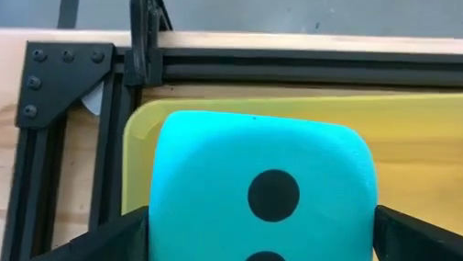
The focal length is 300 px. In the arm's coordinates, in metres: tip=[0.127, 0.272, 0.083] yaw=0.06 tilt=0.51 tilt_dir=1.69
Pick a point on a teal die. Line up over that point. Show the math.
Teal die: pixel (260, 230)
Where the gripper would land: (263, 216)
Offset right in the image ≈ -0.002 m
Offset up in the image ≈ -0.004 m
Image right, in the arm's axes = (cos(yaw), sin(yaw)) = (cos(0.06), sin(0.06)) = (0.998, 0.060)
Image up, in the arm's axes = (-sin(yaw), cos(yaw)) = (-0.060, 0.998)
Move = offset right * image right + offset up * image up = -0.002 * (0.998, 0.060) + (-0.004) * (-0.060, 0.998) = (-0.002, -0.004) m
Target = tip + move = (0.127, 0.272) + (-0.002, -0.004) = (0.125, 0.268) m
Length of the move = sqrt((-0.002)^2 + (-0.004)^2) = 0.004 m
Already lined up (within 0.02 m)? 0.004 < 0.02, so yes
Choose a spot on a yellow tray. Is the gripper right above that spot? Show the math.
Yellow tray: pixel (436, 134)
Where the gripper would land: (263, 216)
Offset right in the image ≈ 0.122 m
Offset up in the image ≈ 0.054 m
Image right, in the arm's axes = (cos(yaw), sin(yaw)) = (cos(0.06), sin(0.06)) = (0.998, 0.060)
Image up, in the arm's axes = (-sin(yaw), cos(yaw)) = (-0.060, 0.998)
Move = offset right * image right + offset up * image up = 0.122 * (0.998, 0.060) + 0.054 * (-0.060, 0.998) = (0.119, 0.061) m
Target = tip + move = (0.127, 0.272) + (0.119, 0.061) = (0.246, 0.333) m
Length of the move = sqrt(0.119^2 + 0.061^2) = 0.134 m
Lined up (within 0.02 m)? 0.134 >= 0.02, so no
